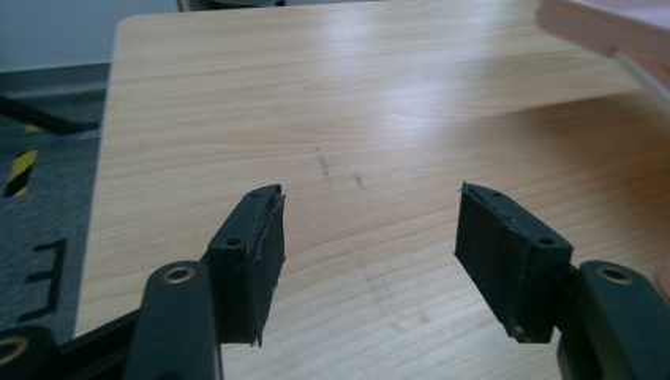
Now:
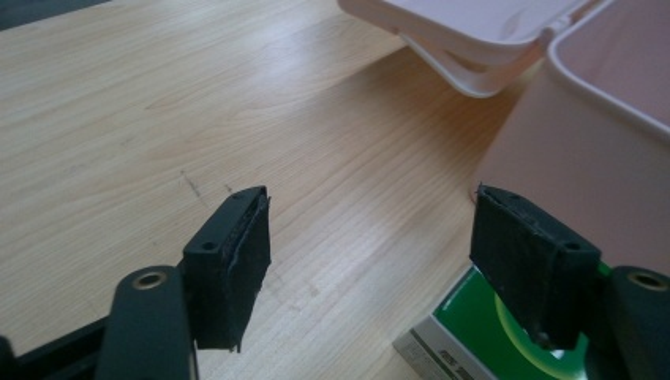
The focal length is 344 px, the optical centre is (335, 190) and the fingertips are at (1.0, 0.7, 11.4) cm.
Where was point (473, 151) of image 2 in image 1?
[665, 231]
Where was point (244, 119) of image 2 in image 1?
[390, 121]
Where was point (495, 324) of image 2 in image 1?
out of view
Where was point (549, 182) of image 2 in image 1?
out of view
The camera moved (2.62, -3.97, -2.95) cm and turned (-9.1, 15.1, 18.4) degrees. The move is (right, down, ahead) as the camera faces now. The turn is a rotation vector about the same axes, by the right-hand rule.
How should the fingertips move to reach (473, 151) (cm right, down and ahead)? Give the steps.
Match in image 1: (665, 231)
Lens distortion: small
With the camera's turn undone = (665, 231) rotated by (9.1, -15.1, -18.4) degrees = (517, 99)
Disparity in y = 99 - 151 = -52 px
Pixels from centre = 99 - 190 = -91 px
Depth = (focal length * move down - pixels from centre * move ahead) / disparity = (344 * (-3.97) - (-91) * (-2.95)) / (-52) = (-1365.68 - 268.45) / (-52) = -1634.13 / (-52) = 31.4 cm
Right of the camera = (x - centre x) * depth / focal length = (473 - 335) * 31.4 / 344 = 12.6 cm
Down from the camera = (y - centre y) * depth / focal length = (151 - 190) * 31.4 / 344 = -3.6 cm
From the fingertips = (right, down, depth) - fingertips = (12.6, -3.6, 31.4) - (1.0, 0.7, 11.4) = (11.6, -4.3, 20.0) cm
Would closing now pinch that exact spot? no
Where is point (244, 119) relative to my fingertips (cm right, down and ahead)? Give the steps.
Match in image 1: (390, 121)
Lens distortion: small
With the camera's turn undone = (390, 121) rotated by (9.1, -15.1, -18.4) degrees = (266, 62)
Disparity in y = 62 - 119 = -57 px
Pixels from centre = 62 - 190 = -128 px
Depth = (focal length * move down - pixels from centre * move ahead) / disparity = (344 * (-3.97) - (-128) * (-2.95)) / (-57) = (-1365.68 - 377.6) / (-57) = -1743.28 / (-57) = 30.6 cm
Right of the camera = (x - centre x) * depth / focal length = (244 - 335) * 30.6 / 344 = -8.1 cm
Down from the camera = (y - centre y) * depth / focal length = (119 - 190) * 30.6 / 344 = -6.3 cm
From the fingertips = (right, down, depth) - fingertips = (-8.1, -6.3, 30.6) - (1.0, 0.7, 11.4) = (-9.1, -7.0, 19.2) cm
Would closing now pinch that exact spot? no
